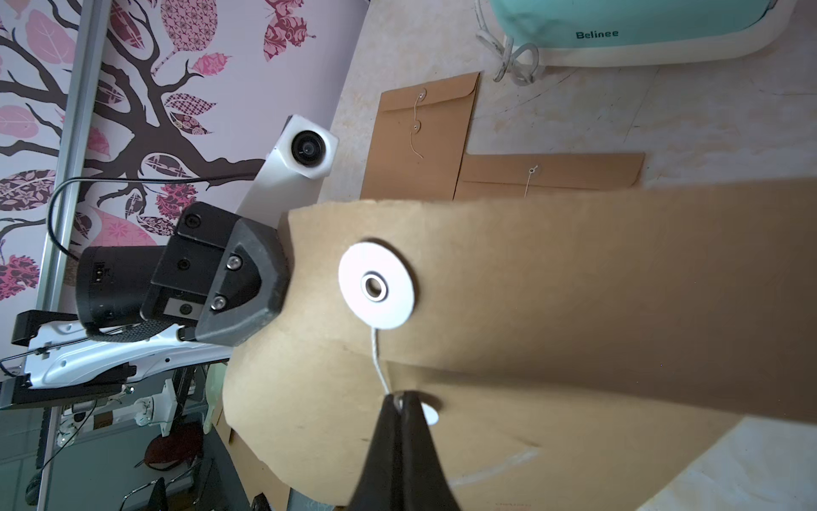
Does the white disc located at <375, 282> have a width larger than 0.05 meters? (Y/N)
N.
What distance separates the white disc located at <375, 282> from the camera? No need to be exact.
Approx. 9 centimeters.
